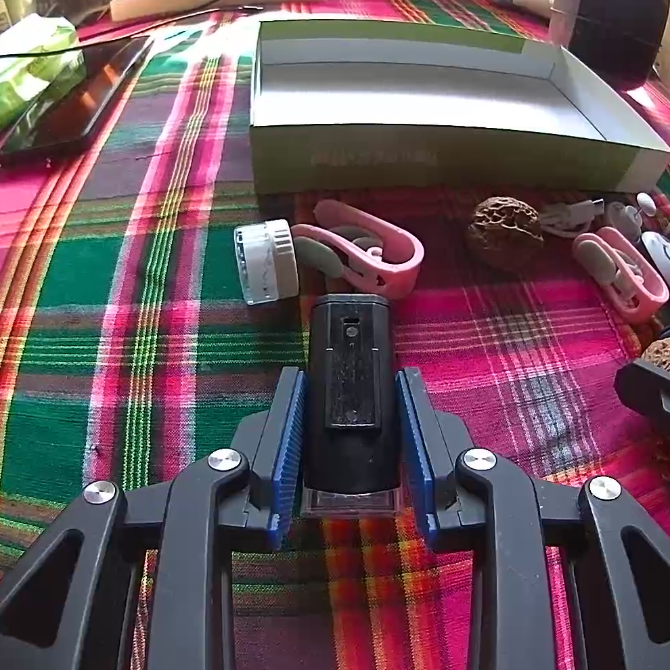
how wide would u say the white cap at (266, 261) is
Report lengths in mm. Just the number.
19
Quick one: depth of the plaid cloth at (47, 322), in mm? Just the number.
132
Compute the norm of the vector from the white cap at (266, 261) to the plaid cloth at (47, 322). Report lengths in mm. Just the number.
96
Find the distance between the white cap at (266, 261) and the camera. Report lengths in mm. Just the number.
131
